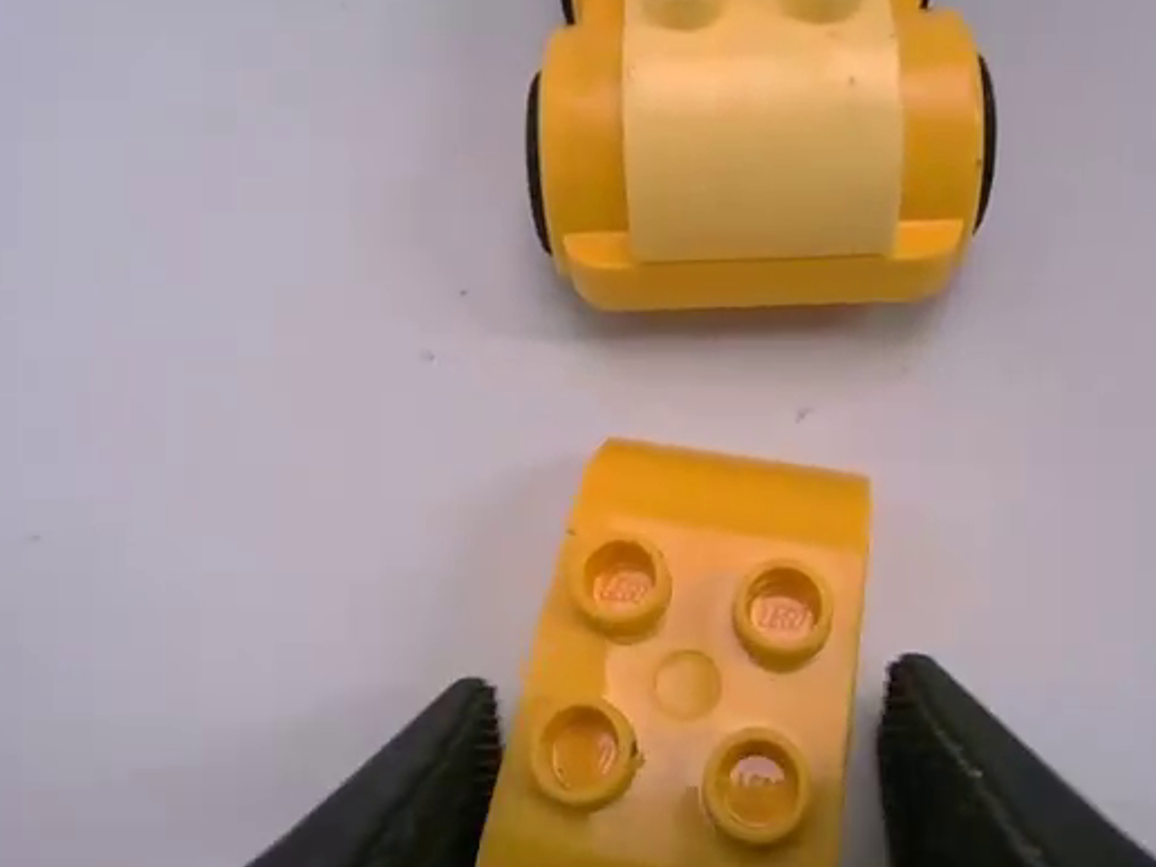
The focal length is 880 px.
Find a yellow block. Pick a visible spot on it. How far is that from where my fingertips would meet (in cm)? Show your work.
Where the fingertips would meet: pixel (691, 717), depth ≈ 9.5 cm
Yellow block: pixel (688, 686), depth ≈ 8.5 cm
Ahead = object depth - fingertip depth = 8.5 - 9.5 = -1.0 cm
Right of the fingertips ≈ 0.0 cm
Down from the fingertips ≈ -0.7 cm
Distance = sqrt(ahead^2 + right^2 + down^2) = sqrt((-1.0)^2 + 0.0^2 + (-0.7)^2) = 1.2 cm
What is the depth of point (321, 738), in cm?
10.3
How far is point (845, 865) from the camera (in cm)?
9.4
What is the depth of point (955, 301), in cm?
12.9
